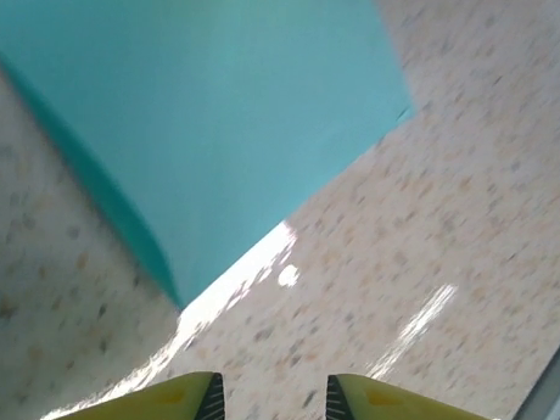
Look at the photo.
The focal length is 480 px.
<question>What's the camera's distance to the spot at (140, 95)?
1) 30 mm
2) 16 mm
3) 57 mm
4) 108 mm</question>
<answer>4</answer>
<question>the spot at (482, 158) vs the spot at (132, 12), which is further away
1) the spot at (132, 12)
2) the spot at (482, 158)</question>
<answer>2</answer>
<question>What's the distance between the sheet at pixel (208, 89) and the spot at (44, 127)?
1) 19 mm
2) 9 mm
3) 4 mm
4) 39 mm</question>
<answer>4</answer>
<question>Need depth of the spot at (5, 363) from the camera.
1) 305 mm
2) 96 mm
3) 171 mm
4) 54 mm</question>
<answer>2</answer>
<question>Is distance camera to the sheet at pixel (208, 89) smaller than 200 mm?
1) No
2) Yes</question>
<answer>2</answer>
<question>What is the distance between the camera and the spot at (225, 163)?
1) 306 mm
2) 193 mm
3) 121 mm
4) 487 mm</question>
<answer>3</answer>
<question>Tell me how far into the scene the spot at (44, 127) sits, measured from the camera.
1) 97 mm
2) 65 mm</question>
<answer>1</answer>
<question>What distance is the spot at (527, 39) from the camera at?
1) 112 mm
2) 192 mm</question>
<answer>2</answer>
